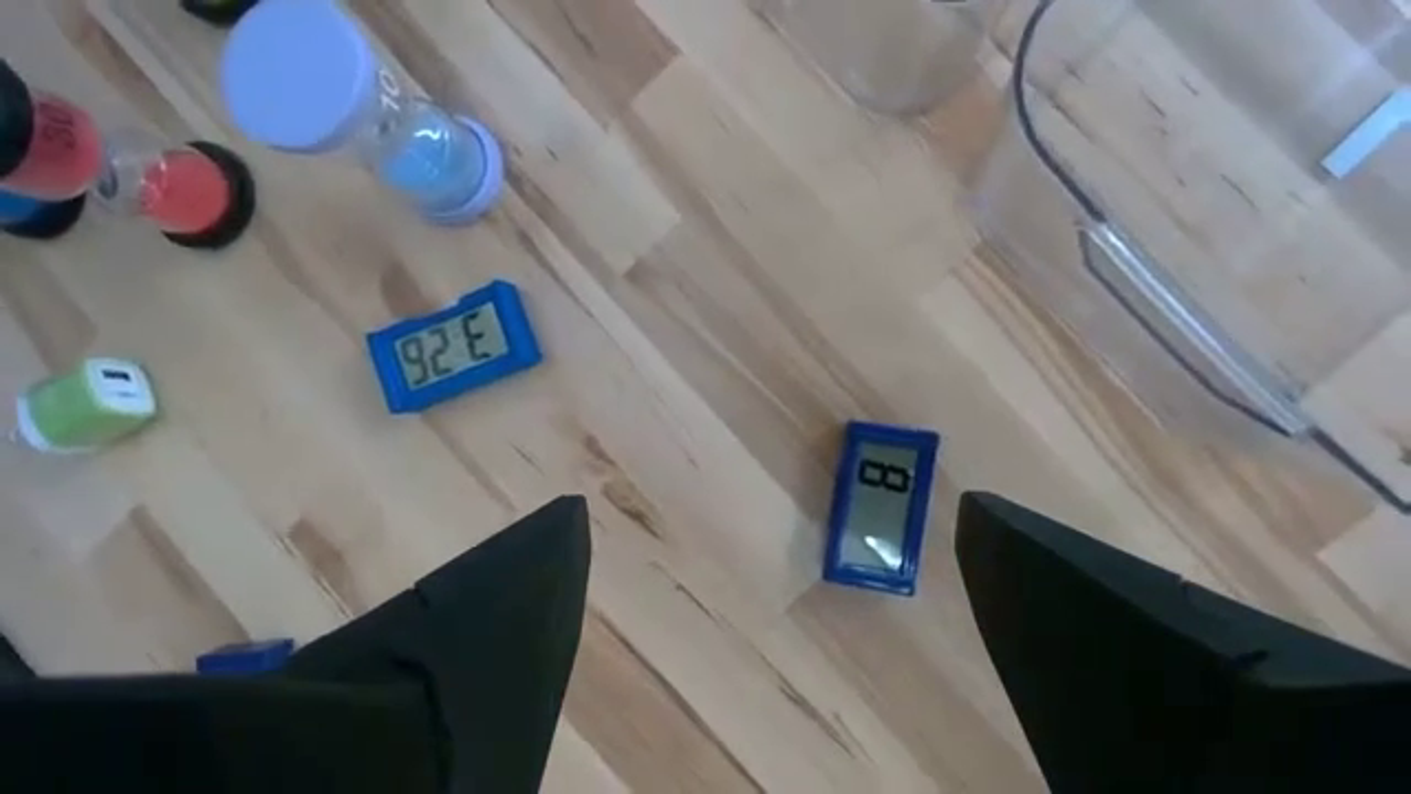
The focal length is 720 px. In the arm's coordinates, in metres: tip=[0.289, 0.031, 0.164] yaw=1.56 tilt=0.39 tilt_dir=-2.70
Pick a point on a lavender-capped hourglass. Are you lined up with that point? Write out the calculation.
Lavender-capped hourglass: pixel (356, 111)
Going straight down, the gripper lands at: (827, 438)
Error right in the image ≈ -0.129 m
Error up in the image ≈ 0.099 m
Image right, in the arm's axes = (cos(yaw), sin(yaw)) = (cos(1.56), sin(1.56)) = (0.011, 1.000)
Image up, in the arm's axes = (-sin(yaw), cos(yaw)) = (-1.000, 0.011)
Move = error right × image right + error up × image up = -0.129 × (0.011, 1.000) + 0.099 × (-1.000, 0.011) = (-0.100, -0.128) m
New position = tip + move = (0.289, 0.031) + (-0.100, -0.128) = (0.189, -0.097) m
Length of the move = √((-0.100)² + (-0.128)²) = 0.162 m
Lined up (within 0.02 m)? 0.162 ≥ 0.02, so no
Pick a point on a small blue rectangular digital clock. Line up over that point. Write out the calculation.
Small blue rectangular digital clock: pixel (882, 512)
Going straight down, the gripper lands at: (827, 438)
Error right in the image ≈ 0.021 m
Error up in the image ≈ -0.027 m
Image right, in the arm's axes = (cos(yaw), sin(yaw)) = (cos(1.56), sin(1.56)) = (0.011, 1.000)
Image up, in the arm's axes = (-sin(yaw), cos(yaw)) = (-1.000, 0.011)
Move = error right × image right + error up × image up = 0.021 × (0.011, 1.000) + (-0.027) × (-1.000, 0.011) = (0.027, 0.021) m
New position = tip + move = (0.289, 0.031) + (0.027, 0.021) = (0.316, 0.052) m
Length of the move = √(0.027² + 0.021²) = 0.034 m
Lined up before moving (within 0.02 m)? 0.034 ≥ 0.02, so no
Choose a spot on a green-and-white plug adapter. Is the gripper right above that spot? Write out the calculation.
Green-and-white plug adapter: pixel (89, 402)
Going straight down, the gripper lands at: (827, 438)
Error right in the image ≈ -0.297 m
Error up in the image ≈ 0.014 m
Image right, in the arm's axes = (cos(yaw), sin(yaw)) = (cos(1.56), sin(1.56)) = (0.011, 1.000)
Image up, in the arm's axes = (-sin(yaw), cos(yaw)) = (-1.000, 0.011)
Move = error right × image right + error up × image up = -0.297 × (0.011, 1.000) + 0.014 × (-1.000, 0.011) = (-0.017, -0.297) m
New position = tip + move = (0.289, 0.031) + (-0.017, -0.297) = (0.272, -0.266) m
Length of the move = √((-0.017)² + (-0.297)²) = 0.297 m
Lined up (within 0.02 m)? 0.297 ≥ 0.02, so no
